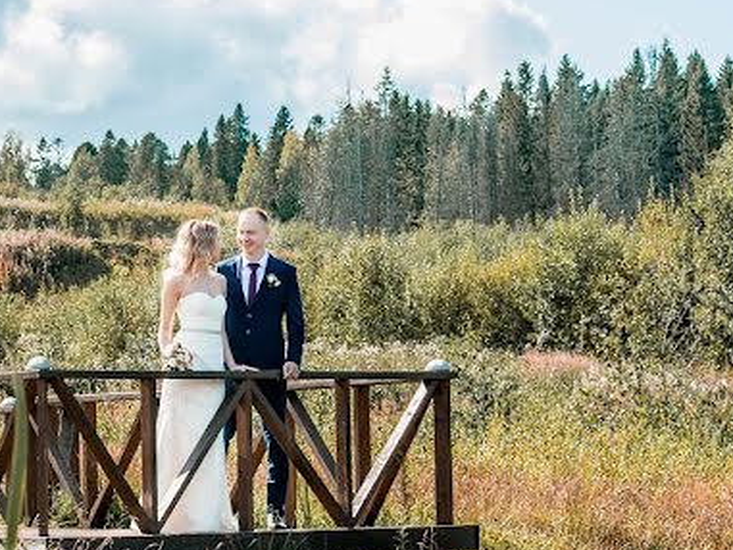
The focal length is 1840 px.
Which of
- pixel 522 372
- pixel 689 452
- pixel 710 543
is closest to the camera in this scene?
pixel 710 543

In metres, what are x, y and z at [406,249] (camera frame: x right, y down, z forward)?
(0.86, -0.56, 39.85)

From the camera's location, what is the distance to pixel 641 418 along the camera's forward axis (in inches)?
640

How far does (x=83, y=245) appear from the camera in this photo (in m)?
37.8

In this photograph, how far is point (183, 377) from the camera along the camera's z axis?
374 inches

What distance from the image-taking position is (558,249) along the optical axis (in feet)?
108

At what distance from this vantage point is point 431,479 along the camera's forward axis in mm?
14075

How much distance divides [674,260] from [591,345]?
6.38ft

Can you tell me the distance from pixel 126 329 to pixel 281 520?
47.0ft

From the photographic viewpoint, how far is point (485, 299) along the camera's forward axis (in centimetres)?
3343

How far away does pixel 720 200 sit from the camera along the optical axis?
3022 centimetres

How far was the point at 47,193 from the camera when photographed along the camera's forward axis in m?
55.1

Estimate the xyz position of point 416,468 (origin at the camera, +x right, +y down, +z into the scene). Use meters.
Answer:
(0.39, 1.53, 14.56)

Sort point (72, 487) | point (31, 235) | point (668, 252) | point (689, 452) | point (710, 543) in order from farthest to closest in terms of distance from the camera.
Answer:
point (31, 235) > point (668, 252) > point (689, 452) > point (710, 543) > point (72, 487)

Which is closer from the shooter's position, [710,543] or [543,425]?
[710,543]

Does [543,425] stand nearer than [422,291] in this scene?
Yes

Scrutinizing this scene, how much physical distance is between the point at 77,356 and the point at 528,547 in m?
11.4

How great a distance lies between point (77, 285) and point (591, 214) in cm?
992

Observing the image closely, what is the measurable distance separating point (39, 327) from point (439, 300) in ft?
29.4

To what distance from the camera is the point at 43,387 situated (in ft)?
31.0

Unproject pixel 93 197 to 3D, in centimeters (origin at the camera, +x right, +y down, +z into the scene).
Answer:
(-738, -211, 4932)

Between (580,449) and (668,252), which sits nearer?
(580,449)

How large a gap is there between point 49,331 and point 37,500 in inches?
604
